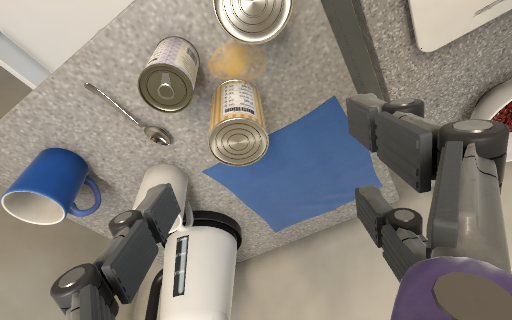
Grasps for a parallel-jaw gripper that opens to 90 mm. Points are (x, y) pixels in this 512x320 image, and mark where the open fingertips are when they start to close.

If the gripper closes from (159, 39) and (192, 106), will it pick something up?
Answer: Yes

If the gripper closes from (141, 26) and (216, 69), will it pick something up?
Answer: No

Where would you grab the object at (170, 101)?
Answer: [[135, 61], [202, 92]]

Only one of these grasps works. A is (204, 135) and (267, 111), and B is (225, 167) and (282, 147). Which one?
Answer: A

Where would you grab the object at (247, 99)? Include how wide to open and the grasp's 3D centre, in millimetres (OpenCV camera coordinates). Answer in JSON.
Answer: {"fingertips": [[203, 129], [272, 127]], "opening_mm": 90, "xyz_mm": [-23, -41, 343]}

